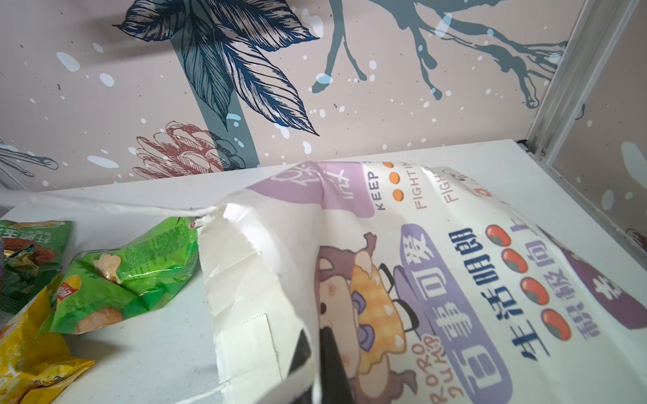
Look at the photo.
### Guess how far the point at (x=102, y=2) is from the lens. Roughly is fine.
Maybe 37 centimeters.

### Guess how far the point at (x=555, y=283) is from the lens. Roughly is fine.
Maybe 15 centimeters.

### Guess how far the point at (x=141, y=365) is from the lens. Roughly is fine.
Maybe 28 centimeters.

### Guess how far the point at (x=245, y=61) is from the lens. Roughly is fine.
Maybe 43 centimeters.

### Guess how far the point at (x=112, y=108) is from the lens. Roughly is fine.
Maybe 48 centimeters.

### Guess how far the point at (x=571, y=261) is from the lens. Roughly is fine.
Maybe 16 centimeters.

